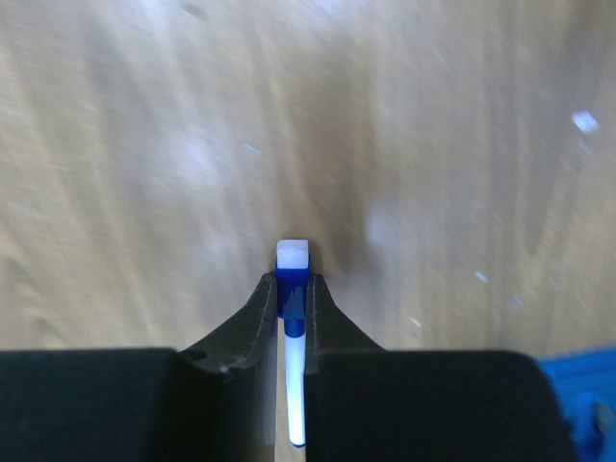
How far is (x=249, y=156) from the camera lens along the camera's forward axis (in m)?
0.132

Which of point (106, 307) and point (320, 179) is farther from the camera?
point (106, 307)

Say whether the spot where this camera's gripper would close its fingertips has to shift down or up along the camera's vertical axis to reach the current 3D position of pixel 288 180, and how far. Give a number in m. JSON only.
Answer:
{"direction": "up", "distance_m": 0.038}

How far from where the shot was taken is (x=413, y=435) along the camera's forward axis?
0.098 feet

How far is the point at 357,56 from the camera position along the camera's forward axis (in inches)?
4.66

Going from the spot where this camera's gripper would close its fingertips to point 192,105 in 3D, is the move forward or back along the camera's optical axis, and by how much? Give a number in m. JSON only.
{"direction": "back", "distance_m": 0.024}

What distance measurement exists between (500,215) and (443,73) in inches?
2.21

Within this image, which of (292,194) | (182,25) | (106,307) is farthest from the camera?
(106,307)

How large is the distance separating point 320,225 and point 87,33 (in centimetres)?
9.8

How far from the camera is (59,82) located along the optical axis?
0.403 ft

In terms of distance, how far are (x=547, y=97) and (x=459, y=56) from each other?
33 mm

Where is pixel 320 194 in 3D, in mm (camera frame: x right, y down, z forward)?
(3, -14, 138)

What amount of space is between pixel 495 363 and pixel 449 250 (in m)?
0.119

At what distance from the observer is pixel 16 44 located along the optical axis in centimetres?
11.8

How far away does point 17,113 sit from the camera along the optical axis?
0.127 m

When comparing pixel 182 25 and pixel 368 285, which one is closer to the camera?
pixel 182 25

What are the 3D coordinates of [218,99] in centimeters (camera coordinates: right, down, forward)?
(-3.0, -4.4, 12.4)

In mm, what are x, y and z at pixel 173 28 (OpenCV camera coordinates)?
(-42, -63, 116)

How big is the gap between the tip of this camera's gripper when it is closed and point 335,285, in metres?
0.017

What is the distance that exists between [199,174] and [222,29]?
48 mm

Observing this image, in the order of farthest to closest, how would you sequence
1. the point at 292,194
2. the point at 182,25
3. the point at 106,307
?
the point at 106,307
the point at 292,194
the point at 182,25

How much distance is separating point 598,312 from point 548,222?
5.2cm

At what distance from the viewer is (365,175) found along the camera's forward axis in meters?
0.134

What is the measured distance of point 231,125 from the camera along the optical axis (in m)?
0.128

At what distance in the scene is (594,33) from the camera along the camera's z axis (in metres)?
0.115

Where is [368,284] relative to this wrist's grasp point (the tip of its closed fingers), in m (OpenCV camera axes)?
(0.029, 0.001, 0.004)

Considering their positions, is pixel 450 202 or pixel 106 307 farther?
pixel 106 307
